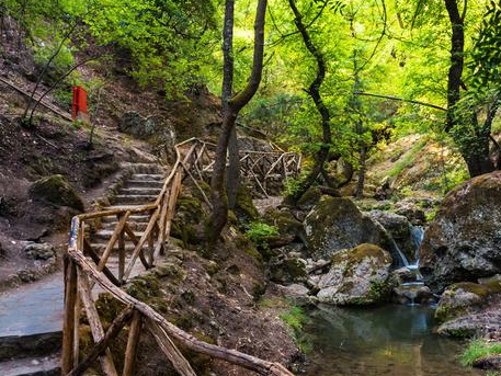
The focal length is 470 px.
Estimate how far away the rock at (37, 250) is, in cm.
532.4
